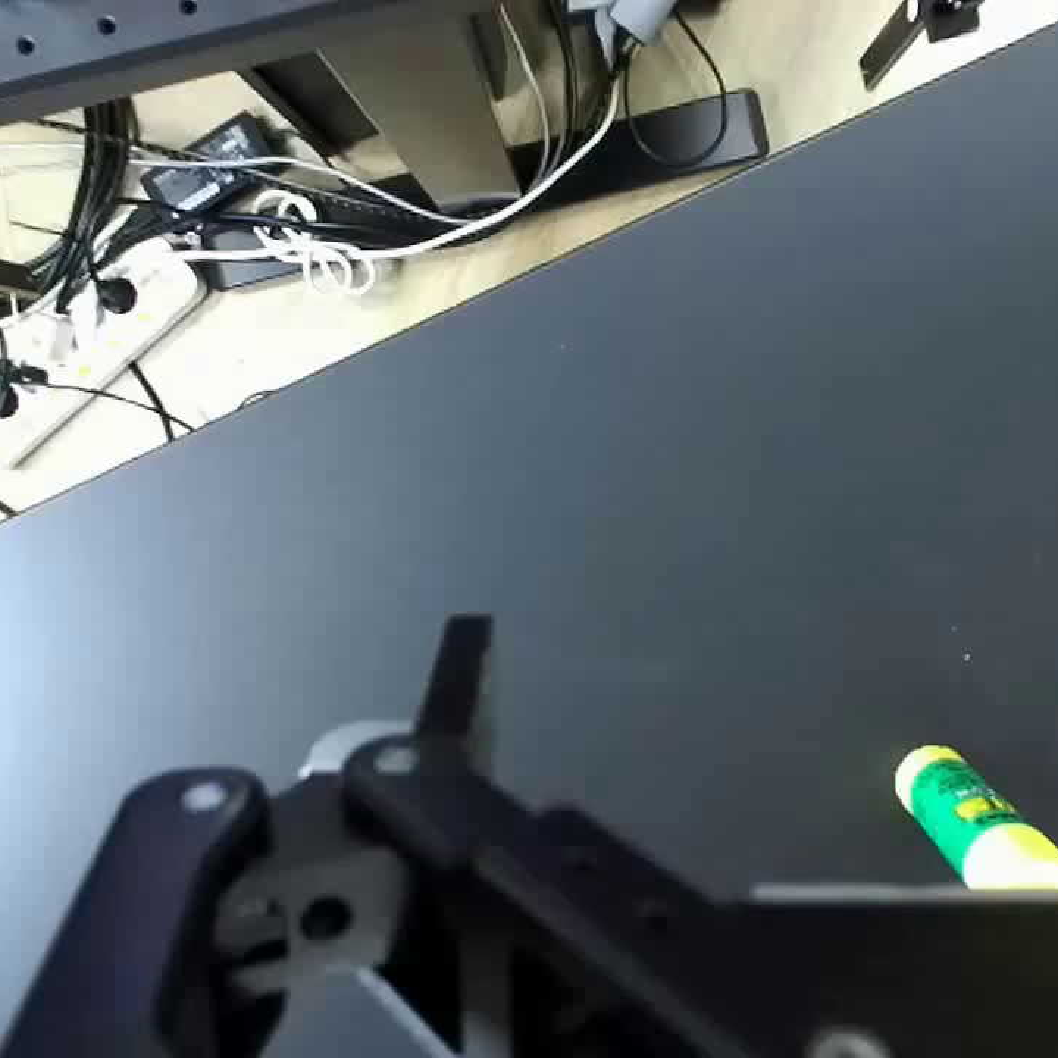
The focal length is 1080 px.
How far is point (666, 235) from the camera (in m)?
0.42
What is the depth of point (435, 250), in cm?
135.4
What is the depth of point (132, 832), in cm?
10.1
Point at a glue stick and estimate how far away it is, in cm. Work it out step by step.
Pixel: (989, 822)
Edges: (955, 875), (1016, 810)
Apparent size = sqrt((1016 - 955)**2 + (875 - 810)**2) = 89 px
True size ~ 3.0 cm
Distance = focal length * true size / apparent size = 1080 * 3.0 / 89 = 36.4 cm
